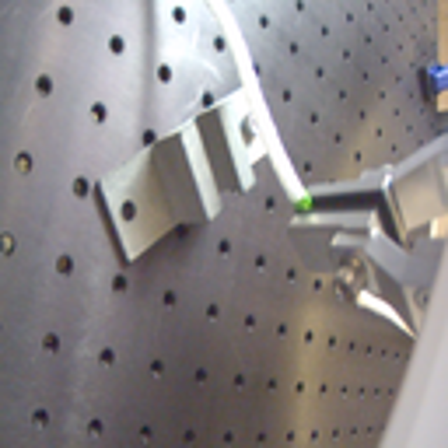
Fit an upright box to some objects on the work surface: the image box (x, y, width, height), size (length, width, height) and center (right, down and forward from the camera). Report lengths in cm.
- silver metal bracket: [98, 91, 168, 171]; [8.3, 3.0, 2.9]; [-1.0, -2.0, 15.9] cm

